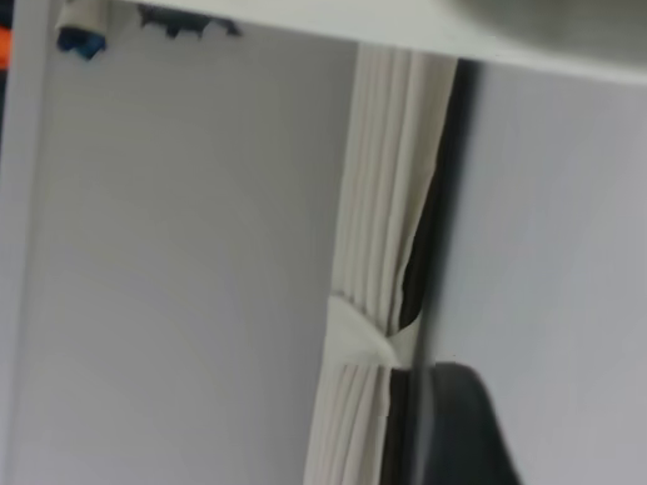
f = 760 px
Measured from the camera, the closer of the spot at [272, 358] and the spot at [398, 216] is the spot at [398, 216].
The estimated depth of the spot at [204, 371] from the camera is 1.44 m.
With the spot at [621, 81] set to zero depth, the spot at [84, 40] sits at 0.63 m.
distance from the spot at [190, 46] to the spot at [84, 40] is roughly 0.18 m
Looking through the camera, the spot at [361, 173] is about 1.22 m away.
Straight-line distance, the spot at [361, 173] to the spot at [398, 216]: 0.12 m.
